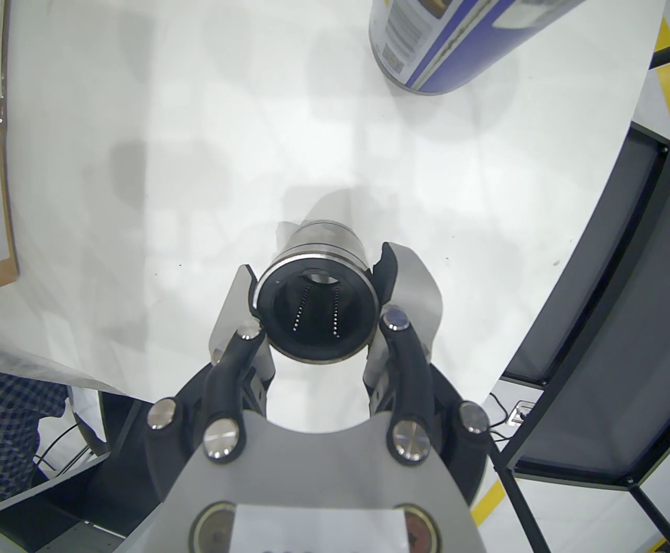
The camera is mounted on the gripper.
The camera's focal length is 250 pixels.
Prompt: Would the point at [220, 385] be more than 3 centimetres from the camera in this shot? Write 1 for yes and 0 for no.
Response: 1

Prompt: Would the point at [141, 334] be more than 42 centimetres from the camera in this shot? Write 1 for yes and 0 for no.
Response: 0

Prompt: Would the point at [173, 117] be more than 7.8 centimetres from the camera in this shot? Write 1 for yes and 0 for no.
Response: 1

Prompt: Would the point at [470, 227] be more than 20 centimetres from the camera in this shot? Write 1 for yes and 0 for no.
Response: 0

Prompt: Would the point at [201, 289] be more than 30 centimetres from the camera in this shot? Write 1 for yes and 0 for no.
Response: 0

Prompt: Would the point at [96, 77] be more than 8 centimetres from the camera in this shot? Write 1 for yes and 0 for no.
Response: 1

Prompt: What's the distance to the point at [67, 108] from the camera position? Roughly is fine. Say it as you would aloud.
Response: Fourteen centimetres.

